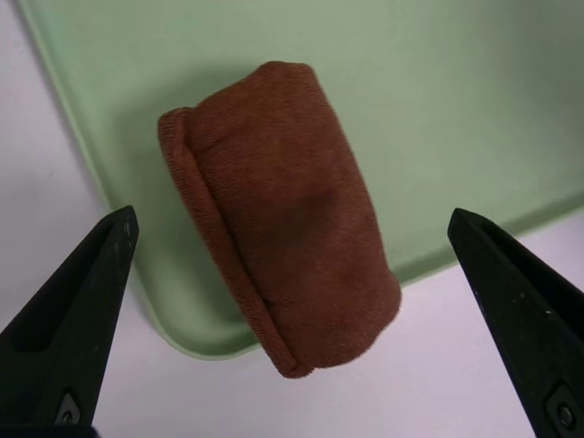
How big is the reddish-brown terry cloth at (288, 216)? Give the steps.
Real span ≈ 12.1 cm
Edge pixels: (224, 89), (358, 356)
Apparent span = √((358 - 224)² + (356 - 89)²) = 299 px
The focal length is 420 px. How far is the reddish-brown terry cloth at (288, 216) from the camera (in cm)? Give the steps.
Distance from the camera = focal length · real span / apparent span = 420 · 12.1 / 299 = 17.0 cm
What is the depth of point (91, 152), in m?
0.21
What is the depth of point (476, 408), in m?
0.26
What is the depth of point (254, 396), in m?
0.24
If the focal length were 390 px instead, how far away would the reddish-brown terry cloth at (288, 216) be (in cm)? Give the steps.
Distance from the camera = focal length · real span / apparent span = 390 · 12.1 / 299 = 15.8 cm
